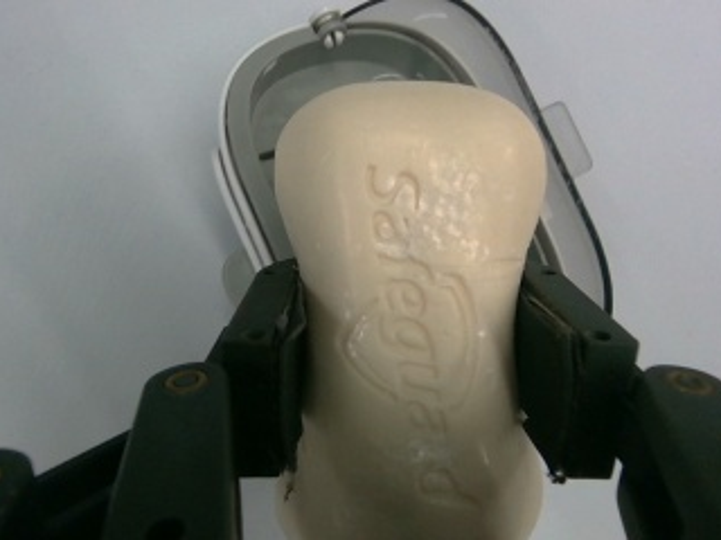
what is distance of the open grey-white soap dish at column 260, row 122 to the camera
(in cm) 14.1 cm
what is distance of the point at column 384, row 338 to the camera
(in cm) 8.1 cm
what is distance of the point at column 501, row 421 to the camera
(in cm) 8.4 cm
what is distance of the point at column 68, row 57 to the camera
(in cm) 17.8 cm
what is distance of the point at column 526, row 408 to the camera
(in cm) 8.5 cm
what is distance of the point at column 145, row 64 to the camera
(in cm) 18.1 cm
